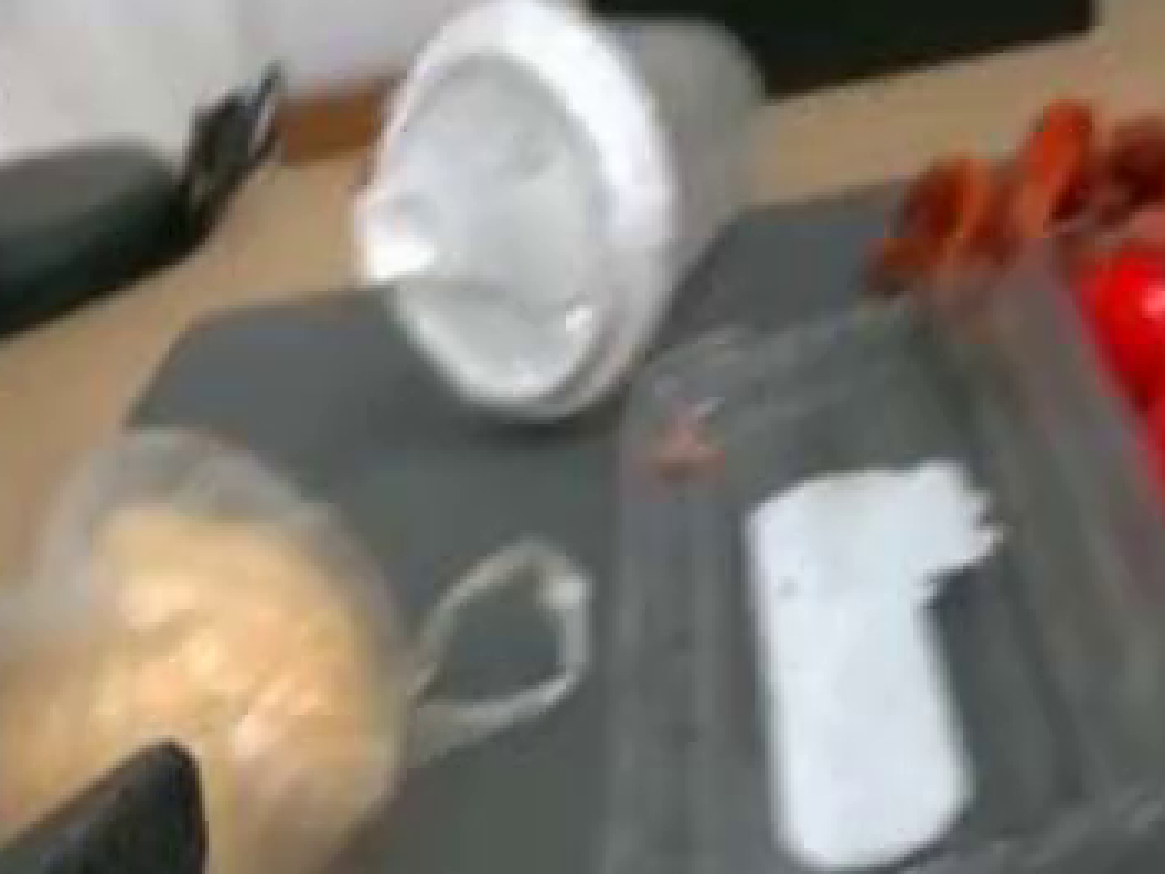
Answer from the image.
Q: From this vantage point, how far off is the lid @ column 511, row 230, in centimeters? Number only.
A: 44.6
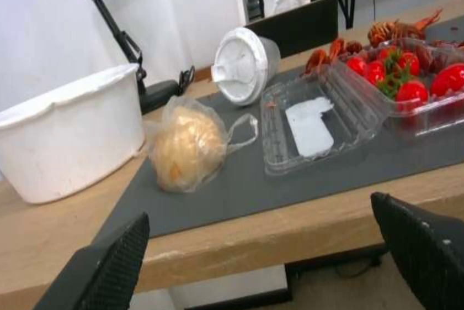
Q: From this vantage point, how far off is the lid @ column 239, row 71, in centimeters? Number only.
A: 41.7
